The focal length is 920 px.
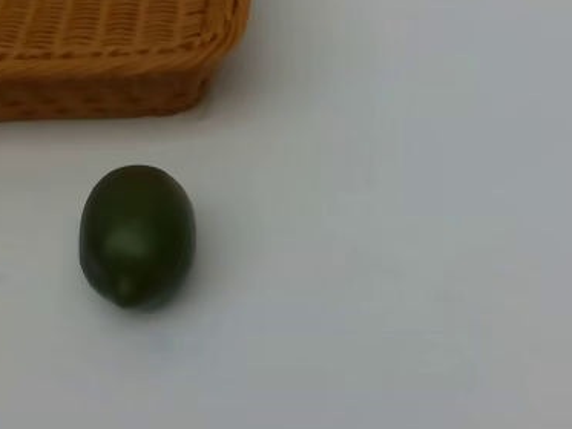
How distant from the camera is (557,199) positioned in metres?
0.479

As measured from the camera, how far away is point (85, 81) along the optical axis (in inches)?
19.32

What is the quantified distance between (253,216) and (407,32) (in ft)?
0.572

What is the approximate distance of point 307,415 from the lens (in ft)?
1.328

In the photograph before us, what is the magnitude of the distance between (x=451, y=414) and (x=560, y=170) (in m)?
0.159

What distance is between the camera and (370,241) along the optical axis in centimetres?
46.7

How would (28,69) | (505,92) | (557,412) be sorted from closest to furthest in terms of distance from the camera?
(557,412) → (28,69) → (505,92)

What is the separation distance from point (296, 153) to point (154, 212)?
117 mm

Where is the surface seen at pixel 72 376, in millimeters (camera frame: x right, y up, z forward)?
(-98, -74, 424)

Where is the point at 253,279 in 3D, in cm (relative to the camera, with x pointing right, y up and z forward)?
(-1.6, -3.2, 45.5)

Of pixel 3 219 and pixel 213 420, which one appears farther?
pixel 3 219

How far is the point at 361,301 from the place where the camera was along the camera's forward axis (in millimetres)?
443

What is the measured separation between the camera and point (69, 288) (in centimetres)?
45.7

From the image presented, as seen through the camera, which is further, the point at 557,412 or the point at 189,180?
the point at 189,180

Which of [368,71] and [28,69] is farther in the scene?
[368,71]

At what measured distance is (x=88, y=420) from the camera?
1.340 ft

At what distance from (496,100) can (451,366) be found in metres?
0.180

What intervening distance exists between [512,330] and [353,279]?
0.077 metres

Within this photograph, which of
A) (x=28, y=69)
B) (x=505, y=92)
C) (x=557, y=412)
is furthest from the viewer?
(x=505, y=92)

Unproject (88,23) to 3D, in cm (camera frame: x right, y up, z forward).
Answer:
(-13.1, 12.6, 60.4)

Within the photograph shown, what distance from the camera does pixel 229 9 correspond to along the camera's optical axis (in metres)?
0.513

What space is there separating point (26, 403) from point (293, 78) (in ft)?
0.816

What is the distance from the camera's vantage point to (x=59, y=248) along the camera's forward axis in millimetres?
475
